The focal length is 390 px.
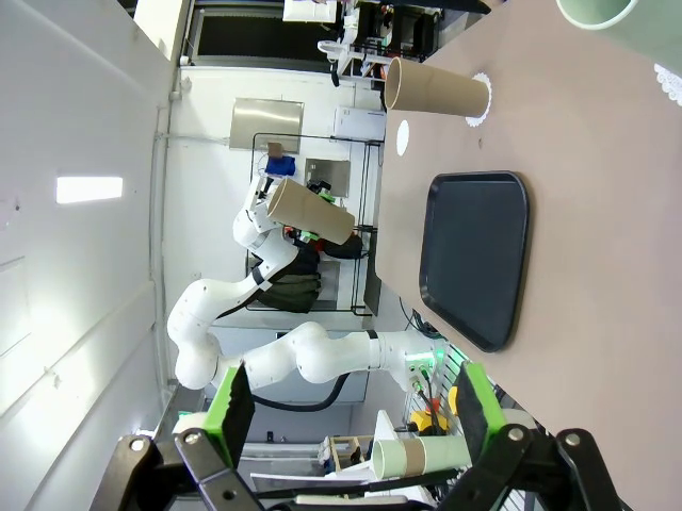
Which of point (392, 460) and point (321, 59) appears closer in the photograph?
point (392, 460)

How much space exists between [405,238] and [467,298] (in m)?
0.358

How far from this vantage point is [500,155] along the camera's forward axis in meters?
0.533

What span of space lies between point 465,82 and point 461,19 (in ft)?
7.732

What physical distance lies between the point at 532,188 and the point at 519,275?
4.58 inches

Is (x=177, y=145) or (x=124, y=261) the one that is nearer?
(x=124, y=261)

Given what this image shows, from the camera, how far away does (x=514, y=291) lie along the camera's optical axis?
1.576 ft

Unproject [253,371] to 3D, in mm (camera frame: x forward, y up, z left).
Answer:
(981, -274, 241)

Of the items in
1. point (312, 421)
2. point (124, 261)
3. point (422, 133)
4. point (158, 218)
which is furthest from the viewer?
point (312, 421)

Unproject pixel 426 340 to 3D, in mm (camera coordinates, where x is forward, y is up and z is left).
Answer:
(1042, -200, -230)

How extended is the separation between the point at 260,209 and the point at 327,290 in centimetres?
370.2

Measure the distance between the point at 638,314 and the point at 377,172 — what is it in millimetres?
4249

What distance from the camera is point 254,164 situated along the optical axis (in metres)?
4.149

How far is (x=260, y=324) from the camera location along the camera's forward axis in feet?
14.101

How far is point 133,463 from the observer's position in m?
0.086

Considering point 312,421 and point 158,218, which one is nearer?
point 158,218

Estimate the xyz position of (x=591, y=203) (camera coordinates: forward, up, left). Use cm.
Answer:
(35.2, 6.9, -26.7)

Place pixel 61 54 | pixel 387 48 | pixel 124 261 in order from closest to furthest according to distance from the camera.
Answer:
1. pixel 61 54
2. pixel 387 48
3. pixel 124 261

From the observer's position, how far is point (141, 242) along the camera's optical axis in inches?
139.88

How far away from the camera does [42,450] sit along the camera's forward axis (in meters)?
1.634

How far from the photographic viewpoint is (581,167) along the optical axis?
1.198 feet

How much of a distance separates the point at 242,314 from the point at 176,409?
1.528 metres

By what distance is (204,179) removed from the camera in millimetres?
4110
